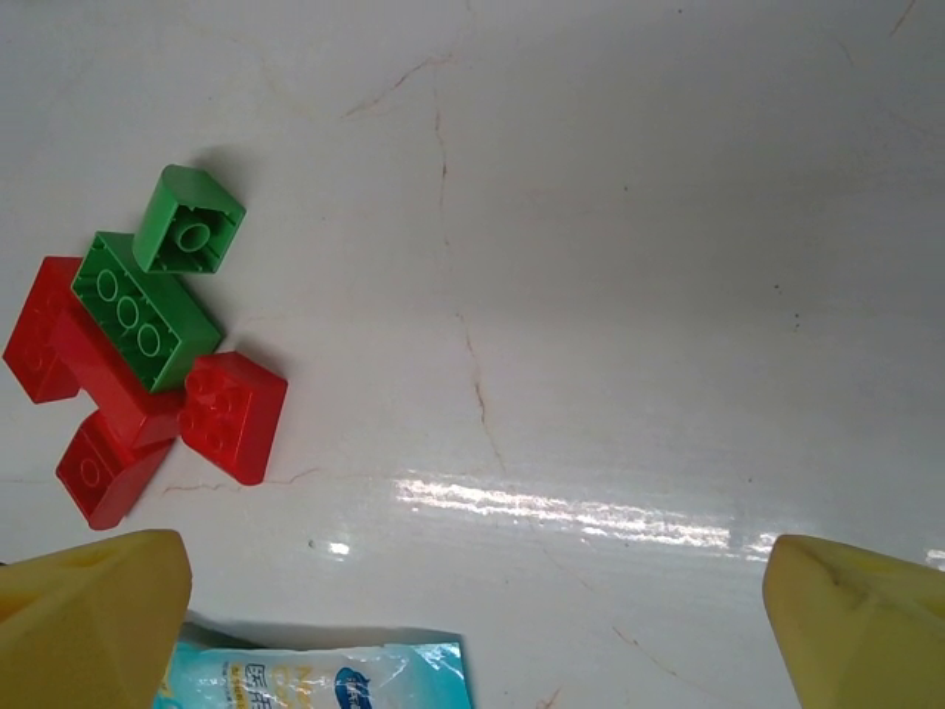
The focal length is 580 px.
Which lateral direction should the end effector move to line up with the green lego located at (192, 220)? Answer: left
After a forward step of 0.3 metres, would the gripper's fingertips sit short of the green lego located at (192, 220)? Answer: nope
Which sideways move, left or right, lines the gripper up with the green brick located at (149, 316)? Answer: left
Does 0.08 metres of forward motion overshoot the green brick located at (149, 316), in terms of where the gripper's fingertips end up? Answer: nope
